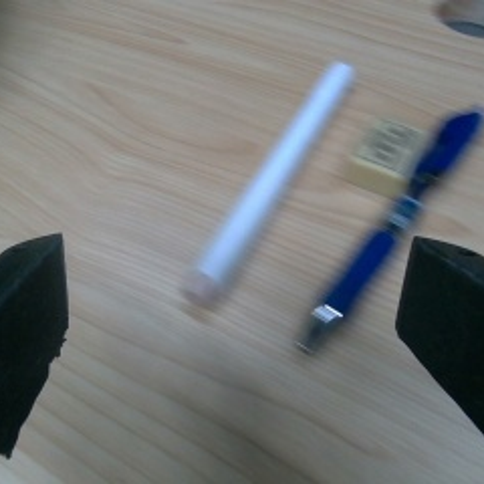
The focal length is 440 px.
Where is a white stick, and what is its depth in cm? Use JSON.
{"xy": [206, 285], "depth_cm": 15.2}
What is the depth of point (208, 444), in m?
0.130
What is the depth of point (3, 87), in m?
0.234
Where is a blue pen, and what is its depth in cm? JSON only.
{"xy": [458, 132], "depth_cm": 19.0}
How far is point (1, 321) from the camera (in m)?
0.067
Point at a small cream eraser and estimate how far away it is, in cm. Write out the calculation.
Location: (384, 160)
Edges: (361, 145), (412, 168)
Apparent span = √((412 − 361)² + (168 − 145)²) = 56 px
True span ≈ 2.2 cm
Distance from the camera = focal length × true span / apparent span = 440 × 2.2 / 56 = 17.3 cm
